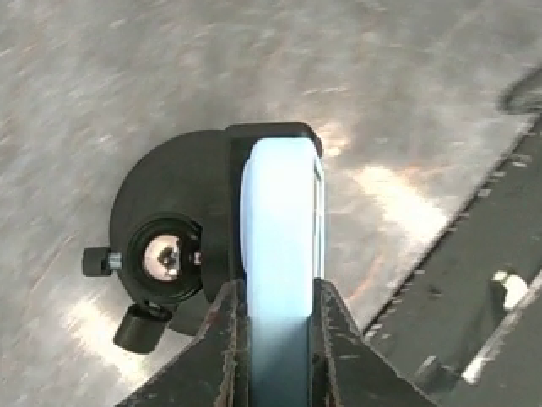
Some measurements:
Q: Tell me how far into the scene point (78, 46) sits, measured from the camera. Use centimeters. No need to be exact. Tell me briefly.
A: Roughly 37 cm.
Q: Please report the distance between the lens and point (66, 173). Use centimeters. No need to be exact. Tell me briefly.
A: Looks like 36 cm.
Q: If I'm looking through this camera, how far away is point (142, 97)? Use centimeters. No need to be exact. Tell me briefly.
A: Roughly 37 cm from the viewpoint.
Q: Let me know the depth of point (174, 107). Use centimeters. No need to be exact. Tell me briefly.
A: Point (174, 107) sits about 37 cm away.
